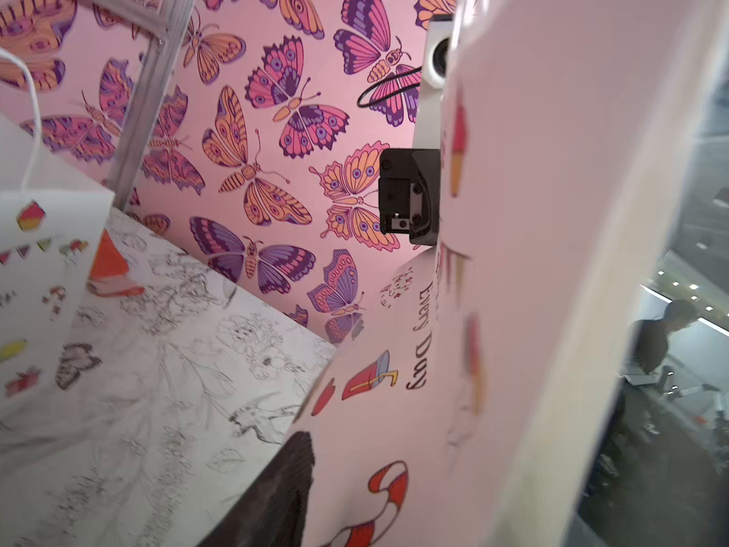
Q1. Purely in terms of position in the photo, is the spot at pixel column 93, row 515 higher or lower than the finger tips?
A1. lower

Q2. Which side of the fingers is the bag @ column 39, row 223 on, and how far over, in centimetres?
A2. 32.9 to the left

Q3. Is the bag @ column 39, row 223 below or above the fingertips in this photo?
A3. above

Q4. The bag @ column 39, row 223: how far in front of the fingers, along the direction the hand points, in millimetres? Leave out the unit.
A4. 208

